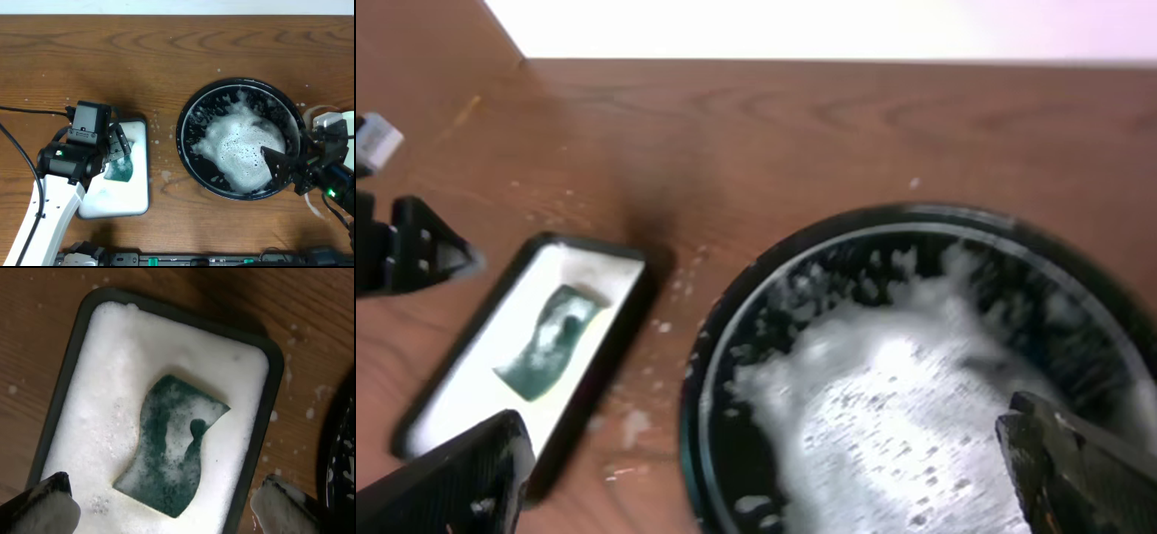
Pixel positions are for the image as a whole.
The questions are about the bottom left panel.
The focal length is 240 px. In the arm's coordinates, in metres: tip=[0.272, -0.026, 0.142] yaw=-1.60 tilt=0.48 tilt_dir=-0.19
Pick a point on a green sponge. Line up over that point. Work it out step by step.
Green sponge: pixel (168, 445)
Going straight down, the gripper lands at: (154, 442)
Gap right in the image ≈ 0.012 m
Gap up in the image ≈ -0.003 m
Image right, in the arm's axes = (cos(yaw), sin(yaw)) = (cos(-1.60), sin(-1.60)) = (-0.029, -1.000)
Image up, in the arm's axes = (-sin(yaw), cos(yaw)) = (1.000, -0.029)
Move = gap right × image right + gap up × image up = 0.012 × (-0.029, -1.000) + (-0.003) × (1.000, -0.029) = (-0.003, -0.012) m
Goal = tip + move = (0.272, -0.026) + (-0.003, -0.012) = (0.269, -0.038) m
Distance to move = √((-0.003)² + (-0.012)²) = 0.012 m
Already lined up (within 0.02 m)? 0.012 < 0.02, so yes
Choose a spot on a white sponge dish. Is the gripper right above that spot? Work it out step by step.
White sponge dish: pixel (65, 389)
Going straight down, the gripper lands at: (154, 442)
Gap right in the image ≈ -0.080 m
Gap up in the image ≈ 0.046 m
Image right, in the arm's axes = (cos(yaw), sin(yaw)) = (cos(-1.60), sin(-1.60)) = (-0.029, -1.000)
Image up, in the arm's axes = (-sin(yaw), cos(yaw)) = (1.000, -0.029)
Move = gap right × image right + gap up × image up = -0.080 × (-0.029, -1.000) + 0.046 × (1.000, -0.029) = (0.048, 0.079) m
Goal = tip + move = (0.272, -0.026) + (0.048, 0.079) = (0.320, 0.053) m
Distance to move = √(0.048² + 0.079²) = 0.092 m
Lined up (within 0.02 m)? 0.092 ≥ 0.02, so no
